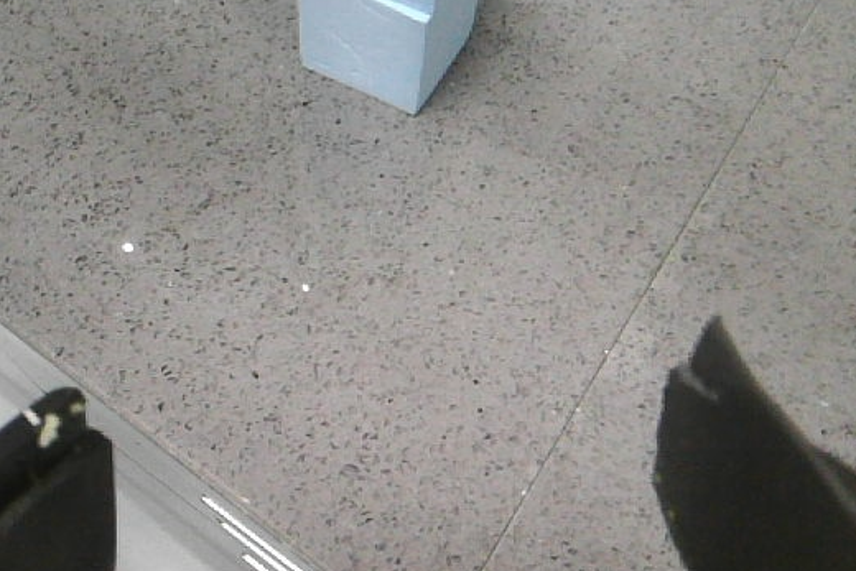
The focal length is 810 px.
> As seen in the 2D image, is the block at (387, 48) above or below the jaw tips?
Above.
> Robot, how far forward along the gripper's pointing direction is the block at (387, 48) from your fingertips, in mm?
Roughly 242mm.
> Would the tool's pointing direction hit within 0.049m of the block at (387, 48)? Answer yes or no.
Yes.
